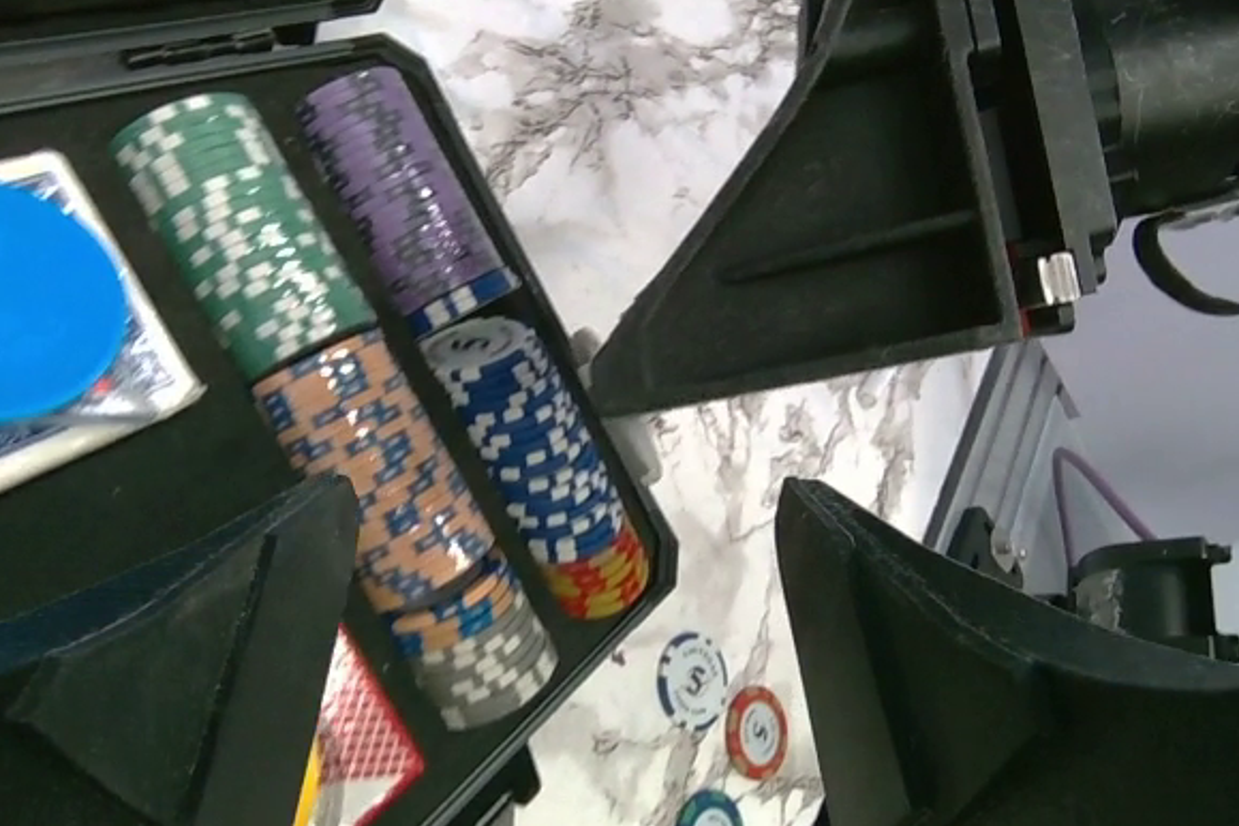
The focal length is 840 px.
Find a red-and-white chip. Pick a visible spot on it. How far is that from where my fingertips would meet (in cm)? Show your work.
Where the fingertips would meet: pixel (563, 500), depth ≈ 14.9 cm
Red-and-white chip: pixel (754, 724), depth ≈ 37.5 cm
Ahead = object depth − fingertip depth = 37.5 − 14.9 = 22.6 cm
Right of the fingertips ≈ 7.5 cm
Down from the fingertips ≈ 13.0 cm
Straight-line distance = √(ahead² + right² + down²) = √(22.6² + 7.5² + 13.0²) = 27.1 cm
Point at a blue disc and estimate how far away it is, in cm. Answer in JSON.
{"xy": [18, 292], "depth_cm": 16.4}
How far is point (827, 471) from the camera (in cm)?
46.4
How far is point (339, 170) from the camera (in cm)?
23.9
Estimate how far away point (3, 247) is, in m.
0.164
